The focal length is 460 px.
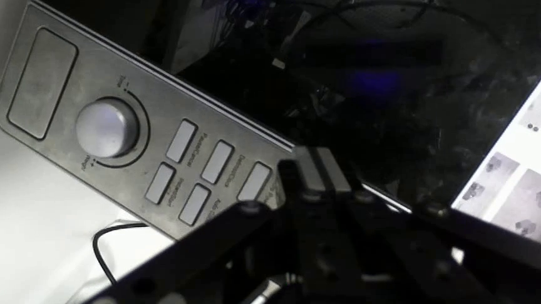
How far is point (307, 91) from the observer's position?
215mm

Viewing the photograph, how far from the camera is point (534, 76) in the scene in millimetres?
192

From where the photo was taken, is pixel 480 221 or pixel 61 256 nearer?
pixel 480 221

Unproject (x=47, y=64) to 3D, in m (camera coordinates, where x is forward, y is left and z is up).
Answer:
(0.242, 0.123, 0.048)

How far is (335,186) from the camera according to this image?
5.57 inches

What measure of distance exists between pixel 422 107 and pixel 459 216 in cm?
8.7

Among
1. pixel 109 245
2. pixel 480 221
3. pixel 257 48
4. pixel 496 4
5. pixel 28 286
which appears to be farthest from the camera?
pixel 109 245

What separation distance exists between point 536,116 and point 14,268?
0.60 m

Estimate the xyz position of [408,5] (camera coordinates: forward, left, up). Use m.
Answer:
(0.198, -0.059, 0.063)

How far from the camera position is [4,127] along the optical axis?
0.842ft

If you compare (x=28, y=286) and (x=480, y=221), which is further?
(x=28, y=286)

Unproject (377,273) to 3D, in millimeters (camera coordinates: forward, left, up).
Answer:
(114, -25, -29)

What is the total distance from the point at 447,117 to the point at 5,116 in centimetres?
23.5

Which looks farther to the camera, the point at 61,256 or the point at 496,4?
the point at 61,256

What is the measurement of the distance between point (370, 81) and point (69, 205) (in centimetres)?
41.0

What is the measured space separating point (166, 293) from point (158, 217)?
6.30 inches

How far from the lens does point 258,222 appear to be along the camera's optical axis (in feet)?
0.38

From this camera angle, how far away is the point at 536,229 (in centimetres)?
59.3

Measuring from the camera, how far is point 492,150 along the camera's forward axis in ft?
0.66

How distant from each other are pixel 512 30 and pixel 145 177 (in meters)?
0.18

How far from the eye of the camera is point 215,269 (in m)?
0.10

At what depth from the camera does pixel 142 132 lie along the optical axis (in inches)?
9.33

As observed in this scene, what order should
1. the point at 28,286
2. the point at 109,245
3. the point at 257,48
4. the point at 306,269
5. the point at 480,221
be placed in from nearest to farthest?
the point at 306,269 < the point at 480,221 < the point at 257,48 < the point at 28,286 < the point at 109,245
